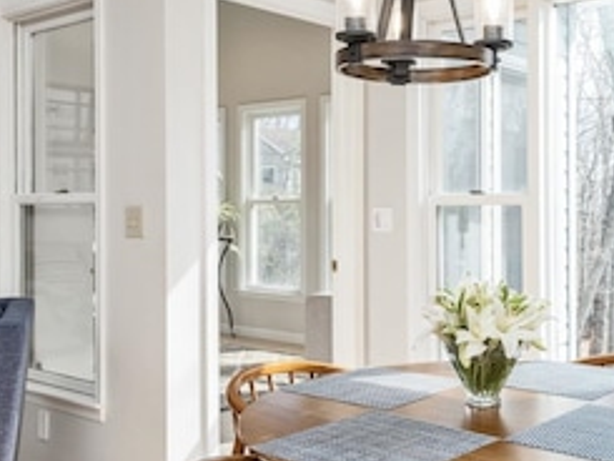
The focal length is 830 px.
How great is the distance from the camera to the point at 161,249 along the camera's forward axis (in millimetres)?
3301

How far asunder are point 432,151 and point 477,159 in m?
0.24

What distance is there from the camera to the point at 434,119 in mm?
3776

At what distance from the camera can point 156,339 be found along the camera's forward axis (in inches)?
131

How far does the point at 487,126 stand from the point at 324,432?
2109mm

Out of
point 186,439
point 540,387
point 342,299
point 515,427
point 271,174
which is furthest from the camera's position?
point 271,174

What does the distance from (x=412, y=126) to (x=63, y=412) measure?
1990 mm

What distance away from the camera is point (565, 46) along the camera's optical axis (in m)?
3.33

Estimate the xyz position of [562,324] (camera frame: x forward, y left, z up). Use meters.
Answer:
(3.31, -1.07, -0.39)

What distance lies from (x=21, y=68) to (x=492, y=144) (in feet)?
7.50

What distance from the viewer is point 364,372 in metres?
2.53

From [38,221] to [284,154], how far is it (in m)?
2.95

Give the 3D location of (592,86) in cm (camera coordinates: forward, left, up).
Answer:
(325, -117, 59)

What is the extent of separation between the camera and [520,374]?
2.34 metres

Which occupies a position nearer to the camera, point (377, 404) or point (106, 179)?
point (377, 404)

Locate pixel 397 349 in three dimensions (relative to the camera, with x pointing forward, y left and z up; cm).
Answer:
(387, -44, -56)

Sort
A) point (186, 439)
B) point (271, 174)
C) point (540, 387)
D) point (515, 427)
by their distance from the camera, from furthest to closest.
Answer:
point (271, 174), point (186, 439), point (540, 387), point (515, 427)

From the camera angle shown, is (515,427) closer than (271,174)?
Yes

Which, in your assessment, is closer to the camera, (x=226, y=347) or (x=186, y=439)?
(x=186, y=439)

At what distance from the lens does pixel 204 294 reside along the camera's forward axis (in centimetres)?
339

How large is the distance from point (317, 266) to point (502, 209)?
10.5 ft

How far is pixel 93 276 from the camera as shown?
3.84 metres

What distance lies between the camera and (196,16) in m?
3.36
